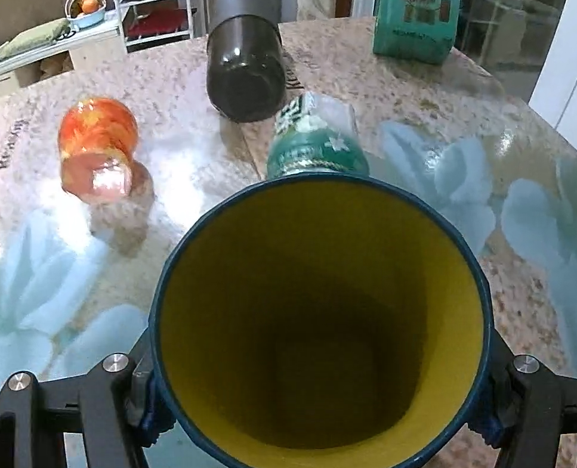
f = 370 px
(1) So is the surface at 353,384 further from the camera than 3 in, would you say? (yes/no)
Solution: yes
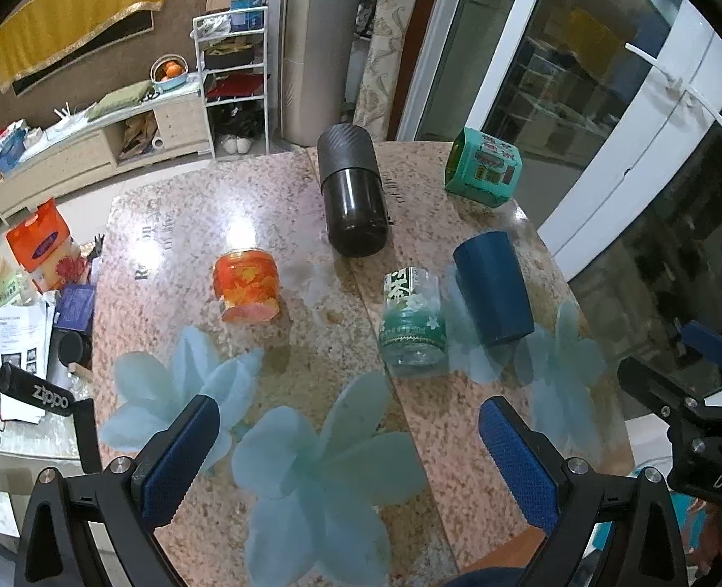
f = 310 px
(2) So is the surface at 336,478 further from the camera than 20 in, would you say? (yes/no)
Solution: no
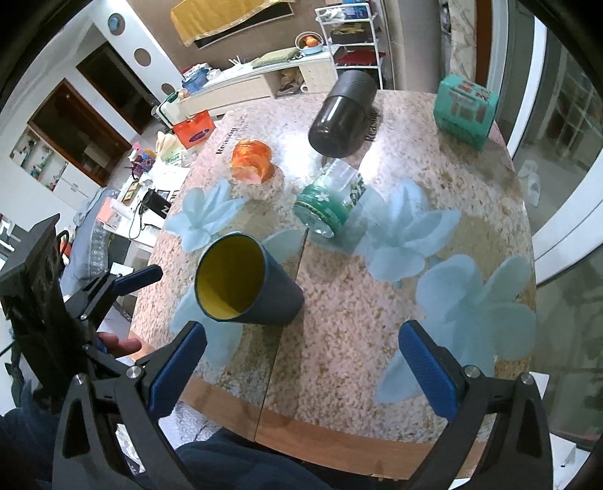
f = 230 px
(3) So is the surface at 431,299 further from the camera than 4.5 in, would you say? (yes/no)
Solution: yes
